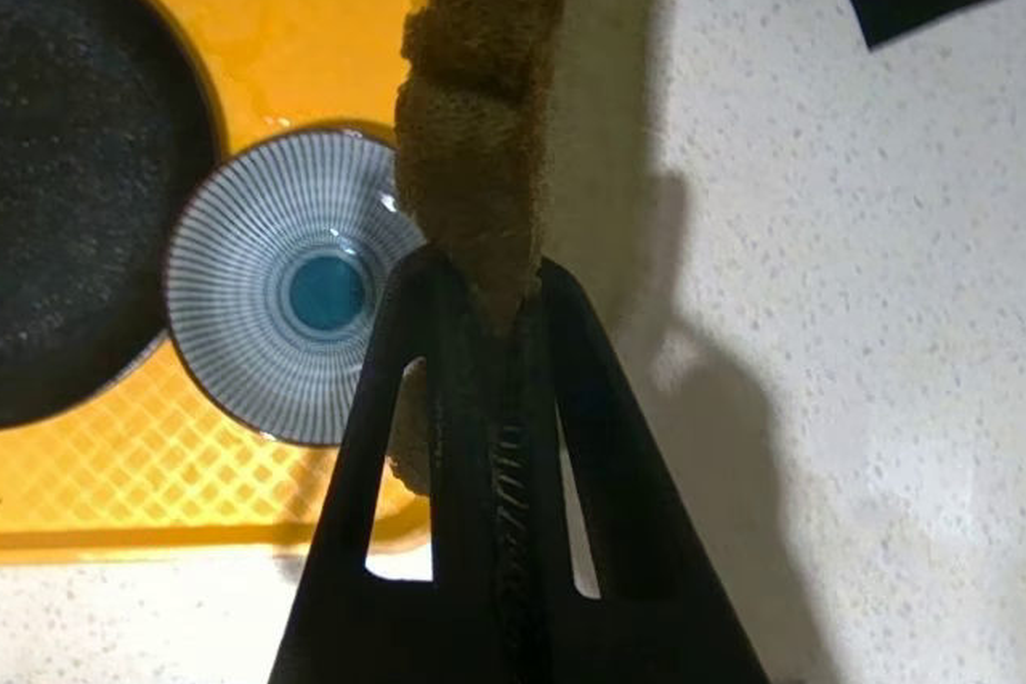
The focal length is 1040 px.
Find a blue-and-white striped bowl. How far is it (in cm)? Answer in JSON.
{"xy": [292, 241], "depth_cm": 42.8}
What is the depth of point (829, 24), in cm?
44.6
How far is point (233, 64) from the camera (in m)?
0.44
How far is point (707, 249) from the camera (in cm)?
44.6
